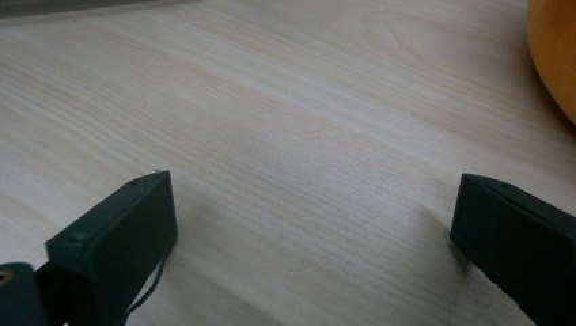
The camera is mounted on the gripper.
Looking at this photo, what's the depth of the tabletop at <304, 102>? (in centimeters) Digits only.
12.6
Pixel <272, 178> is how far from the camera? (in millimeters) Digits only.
110
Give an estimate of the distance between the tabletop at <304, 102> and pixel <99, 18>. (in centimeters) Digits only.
11.6
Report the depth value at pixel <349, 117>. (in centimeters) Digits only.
12.3
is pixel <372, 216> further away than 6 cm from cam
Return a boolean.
true
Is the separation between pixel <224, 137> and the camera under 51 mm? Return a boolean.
false
